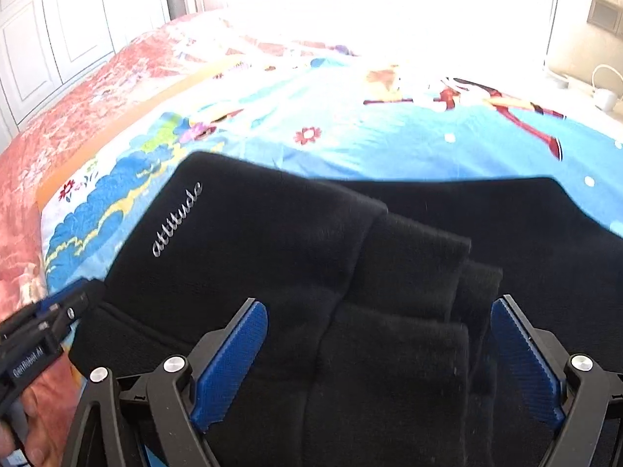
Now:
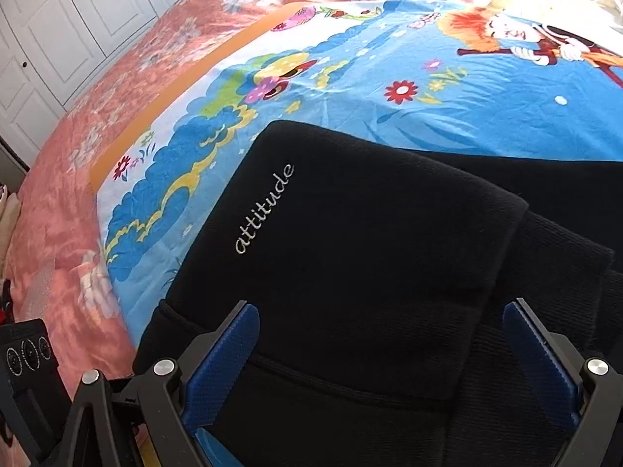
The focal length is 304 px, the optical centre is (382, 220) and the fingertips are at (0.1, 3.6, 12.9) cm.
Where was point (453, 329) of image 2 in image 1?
[316, 309]
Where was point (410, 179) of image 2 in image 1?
[290, 193]
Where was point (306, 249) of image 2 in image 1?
[205, 250]
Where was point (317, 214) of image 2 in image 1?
[216, 223]
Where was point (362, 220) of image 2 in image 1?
[249, 225]
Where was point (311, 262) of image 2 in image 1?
[207, 261]
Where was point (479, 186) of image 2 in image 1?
[344, 195]
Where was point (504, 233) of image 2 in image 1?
[361, 230]
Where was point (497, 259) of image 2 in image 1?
[356, 250]
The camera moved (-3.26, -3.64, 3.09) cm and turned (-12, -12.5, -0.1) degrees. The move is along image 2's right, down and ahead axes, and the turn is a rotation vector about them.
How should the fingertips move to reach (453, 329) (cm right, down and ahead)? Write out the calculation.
Same point in image 1: (316, 309)
Lens distortion: small
Without the rotation = (316, 309) rotated by (12, 12.5, 0.1) degrees = (385, 241)
Shift in y = 241 - 329 = -88 px
Pixels from centre = 241 - 220 = 21 px
Depth = (focal length · move down - pixels from centre · move ahead) / shift = (304 · (-3.64) - 21 · 3.09) / (-88) = (-1106.56 - 64.89) / (-88) = -1171.45 / (-88) = 13.3 cm
Right of the camera ≈ 3.3 cm
Down from the camera ≈ 5.1 cm
Offset = (right, down, depth) - fingertips = (3.3, 5.1, 13.3) - (0.1, 3.6, 12.9) = (3.2, 1.5, 0.4) cm
Between the fingers? maybe
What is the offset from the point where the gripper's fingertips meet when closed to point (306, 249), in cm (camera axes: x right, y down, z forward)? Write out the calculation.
Same point in image 1: (205, 250)
Lens distortion: large, but it has little effect on this depth
Without the rotation = (205, 250) rotated by (12, 12.5, 0.1) degrees = (285, 186)
Shift in y = 186 - 249 = -63 px
Pixels from centre = 186 - 220 = -34 px
Depth = (focal length · move down - pixels from centre · move ahead) / shift = (304 · (-3.64) - (-34) · 3.09) / (-63) = (-1106.56 - (-105.06)) / (-63) = -1001.5 / (-63) = 15.9 cm
Right of the camera = (x - centre x) · depth / focal length = (306 - 382) · 15.9 / 304 = -4.0 cm
Down from the camera = (y - centre y) · depth / focal length = (249 - 220) · 15.9 / 304 = 1.5 cm
Offset = (right, down, depth) - fingertips = (-4.0, 1.5, 15.9) - (0.1, 3.6, 12.9) = (-4.1, -2.1, 3.0) cm
Between the fingers? no
